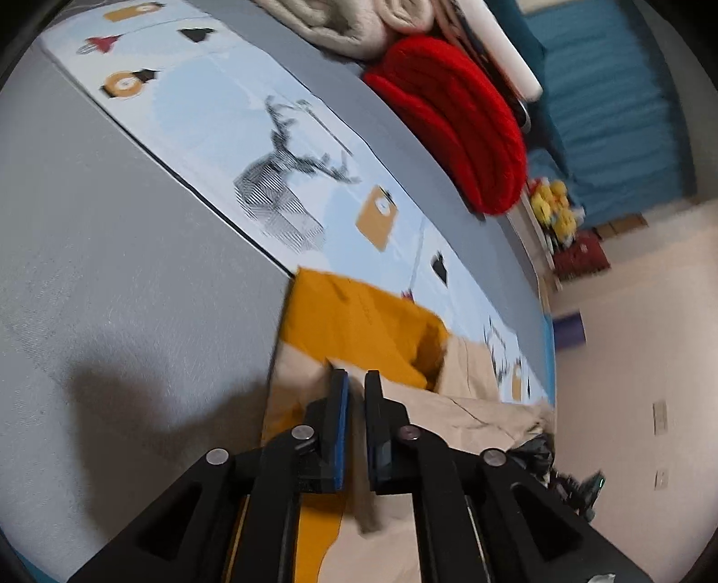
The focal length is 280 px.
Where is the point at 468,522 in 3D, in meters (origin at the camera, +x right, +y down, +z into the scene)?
(0.024, 0.049, 0.041)

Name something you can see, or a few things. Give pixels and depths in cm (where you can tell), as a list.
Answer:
- garment (360,324): 25.9 cm
- bed (110,252)

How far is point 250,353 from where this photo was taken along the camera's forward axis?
206 millimetres

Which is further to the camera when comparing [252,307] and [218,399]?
[252,307]

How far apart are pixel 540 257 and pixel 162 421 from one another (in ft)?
5.49

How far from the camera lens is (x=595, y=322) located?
119.4cm

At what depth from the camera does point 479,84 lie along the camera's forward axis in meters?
0.45

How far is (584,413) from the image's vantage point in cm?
101.7

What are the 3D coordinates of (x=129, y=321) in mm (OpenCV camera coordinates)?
(-158, 18, 143)

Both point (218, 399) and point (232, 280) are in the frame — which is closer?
point (218, 399)

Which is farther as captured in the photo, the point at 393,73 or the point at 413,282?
the point at 393,73

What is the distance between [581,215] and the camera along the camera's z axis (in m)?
1.39

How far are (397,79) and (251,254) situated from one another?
0.58 meters

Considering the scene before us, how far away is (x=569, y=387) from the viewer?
3.810 ft

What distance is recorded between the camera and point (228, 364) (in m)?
0.19

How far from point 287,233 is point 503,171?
0.62 m

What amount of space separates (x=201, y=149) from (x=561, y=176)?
2.18 meters

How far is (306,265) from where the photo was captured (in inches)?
10.81
